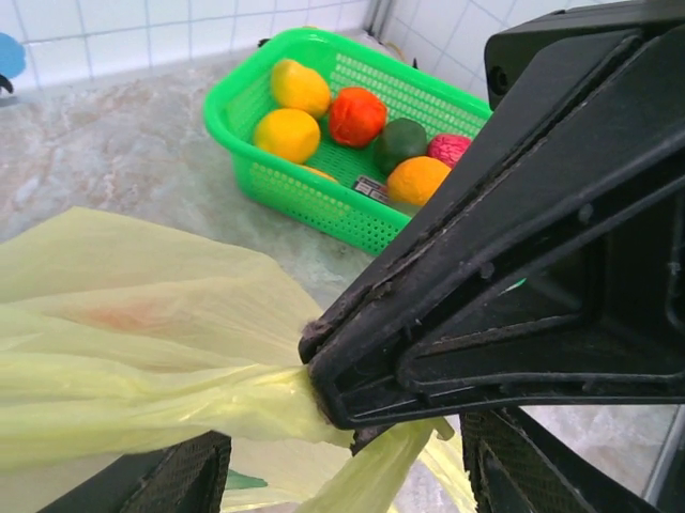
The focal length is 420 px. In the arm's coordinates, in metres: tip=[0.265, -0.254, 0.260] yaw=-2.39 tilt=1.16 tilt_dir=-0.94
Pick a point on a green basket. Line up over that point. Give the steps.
Green basket: pixel (310, 192)
Spot straight below the gripper: (347, 402)
Gap right in the picture: about 0.017 m, ignoring height (the point only appears left of the landing spot because of the viewpoint)
Gap up in the picture: about 0.262 m
Picture right, in the arm's axes = (cos(yaw), sin(yaw)) = (cos(-2.39), sin(-2.39)) = (-0.731, -0.683)
Picture up, in the arm's axes = (-sin(yaw), cos(yaw)) = (0.683, -0.731)
Move = gap right * picture right + gap up * picture up = 0.017 * (-0.731, -0.683) + 0.262 * (0.683, -0.731) = (0.167, -0.203) m
New position = tip + move = (0.265, -0.254) + (0.167, -0.203) = (0.432, -0.457) m
Length of the move = sqrt(0.167^2 + (-0.203)^2) = 0.263 m
Lined up already (within 0.02 m)? 0.263 >= 0.02, so no
